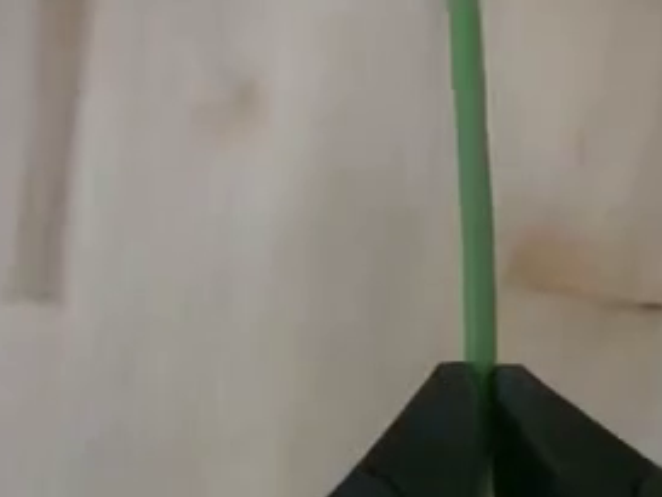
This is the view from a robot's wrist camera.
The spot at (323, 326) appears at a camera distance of 0.155 m.
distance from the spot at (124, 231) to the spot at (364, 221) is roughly 0.049 m
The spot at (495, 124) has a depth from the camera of 0.149 m.
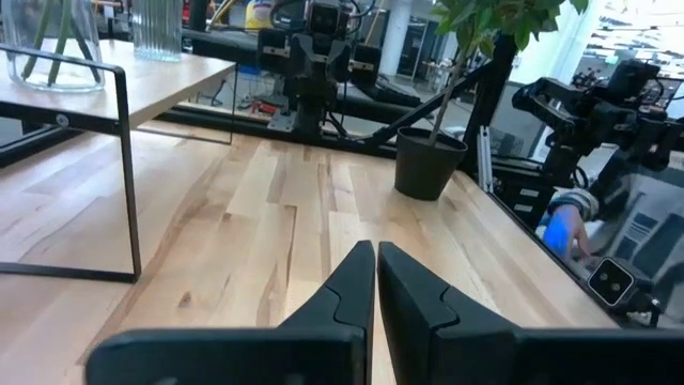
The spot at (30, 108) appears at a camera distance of 0.239 m.
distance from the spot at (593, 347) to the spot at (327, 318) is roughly 0.039 m
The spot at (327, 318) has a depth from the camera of 0.061 m.
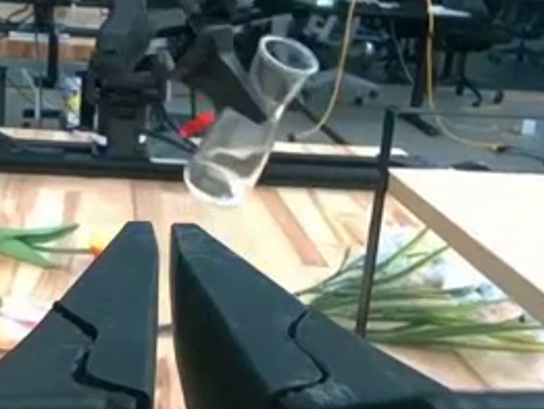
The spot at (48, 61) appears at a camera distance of 1.619 m.
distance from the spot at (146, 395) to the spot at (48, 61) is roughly 1.692 m
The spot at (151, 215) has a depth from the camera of 0.662 m.
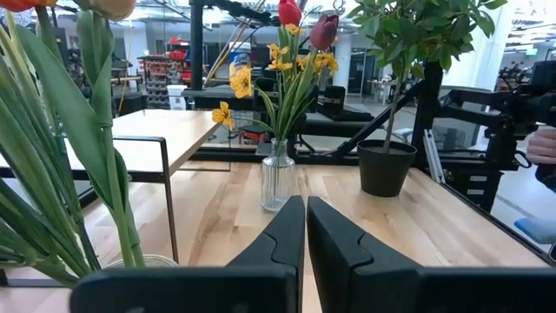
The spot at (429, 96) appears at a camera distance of 0.716 m.
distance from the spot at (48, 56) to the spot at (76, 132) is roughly 0.039 m
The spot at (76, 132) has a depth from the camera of 0.149 m.
